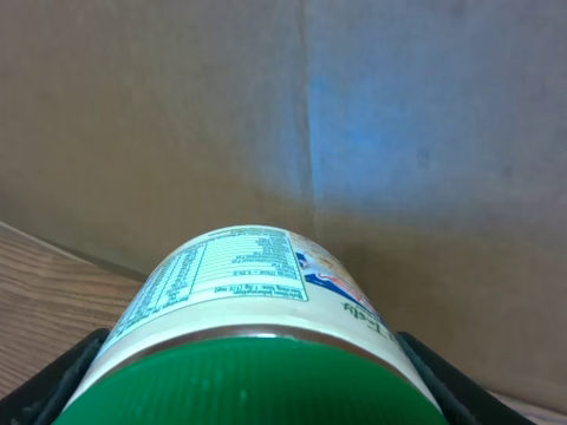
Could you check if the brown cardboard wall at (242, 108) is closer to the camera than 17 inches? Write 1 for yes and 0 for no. 1
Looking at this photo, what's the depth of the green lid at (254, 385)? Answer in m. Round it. 0.06 meters
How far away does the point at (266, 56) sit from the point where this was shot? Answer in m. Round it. 0.15 meters
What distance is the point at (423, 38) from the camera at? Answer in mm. 123 millimeters
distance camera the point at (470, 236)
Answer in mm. 163 millimeters
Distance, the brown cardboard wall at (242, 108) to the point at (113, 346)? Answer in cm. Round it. 12 centimeters
